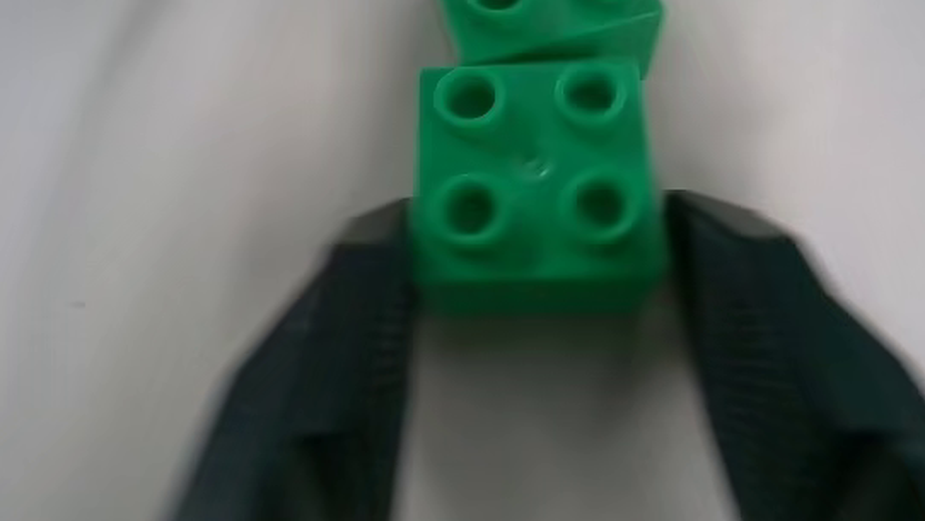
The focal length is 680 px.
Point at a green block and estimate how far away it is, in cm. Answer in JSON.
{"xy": [535, 214], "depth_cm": 8.7}
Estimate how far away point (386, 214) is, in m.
0.092
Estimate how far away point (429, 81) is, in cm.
9.7
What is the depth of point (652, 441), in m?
0.086
